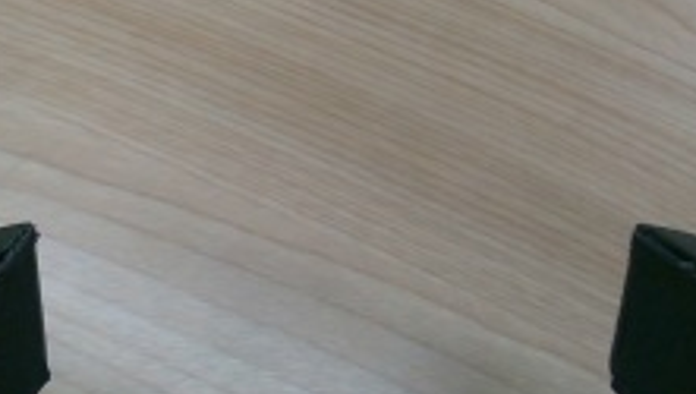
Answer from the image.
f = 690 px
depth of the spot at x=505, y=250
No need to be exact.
143 mm
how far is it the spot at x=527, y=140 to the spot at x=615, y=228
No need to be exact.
26 mm
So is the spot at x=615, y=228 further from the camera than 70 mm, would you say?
Yes
